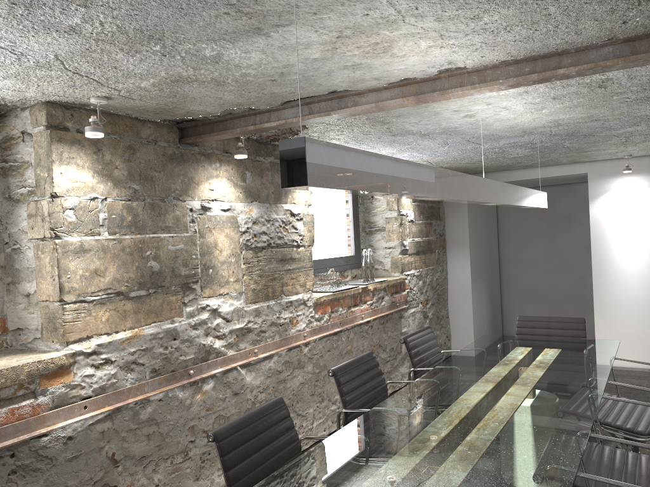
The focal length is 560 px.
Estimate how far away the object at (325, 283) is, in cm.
454.3
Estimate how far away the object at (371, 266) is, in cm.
513.3
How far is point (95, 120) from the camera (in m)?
2.354
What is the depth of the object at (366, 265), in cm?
505.3
